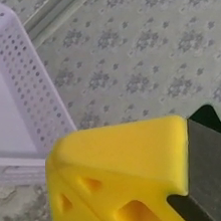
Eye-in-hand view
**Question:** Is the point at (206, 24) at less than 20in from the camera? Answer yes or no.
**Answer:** No.

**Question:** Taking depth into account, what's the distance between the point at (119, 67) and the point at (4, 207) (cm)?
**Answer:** approx 38.9cm

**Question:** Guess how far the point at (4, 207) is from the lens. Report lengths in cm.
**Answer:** Looks like 51.8cm.

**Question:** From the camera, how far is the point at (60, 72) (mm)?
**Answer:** Roughly 864mm from the viewpoint.

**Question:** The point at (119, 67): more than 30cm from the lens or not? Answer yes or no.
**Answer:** Yes.

